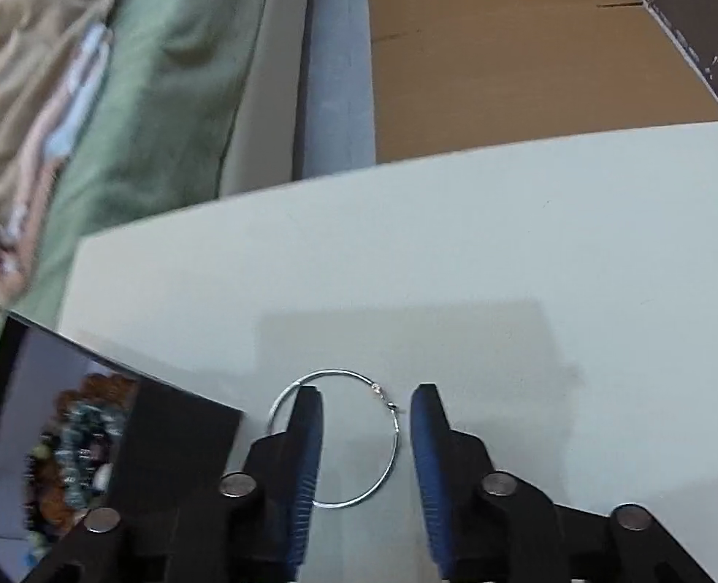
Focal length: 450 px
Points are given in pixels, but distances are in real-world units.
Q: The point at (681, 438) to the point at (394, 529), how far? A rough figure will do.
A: around 10 cm
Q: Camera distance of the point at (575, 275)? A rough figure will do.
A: around 15 cm
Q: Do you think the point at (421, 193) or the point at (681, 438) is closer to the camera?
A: the point at (681, 438)
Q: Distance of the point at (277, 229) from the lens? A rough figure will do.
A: around 20 cm
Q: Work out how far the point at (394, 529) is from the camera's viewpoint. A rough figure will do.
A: around 13 cm
